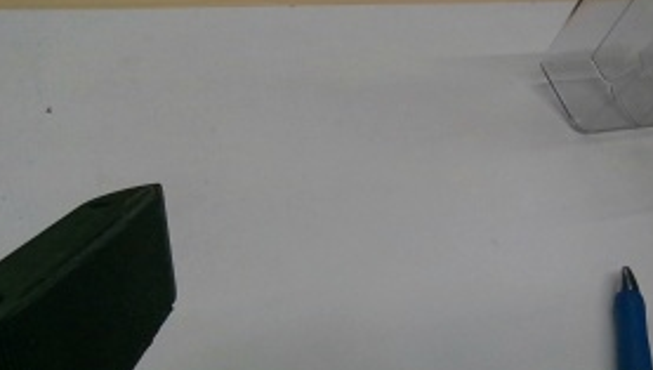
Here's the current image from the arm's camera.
range the point at (236, 137) to the point at (371, 119) (mm): 74
the point at (420, 100) depth value (mm): 301
viewer distance to the point at (90, 319) (mm): 70
camera-to-point at (607, 248) distance (mm): 224
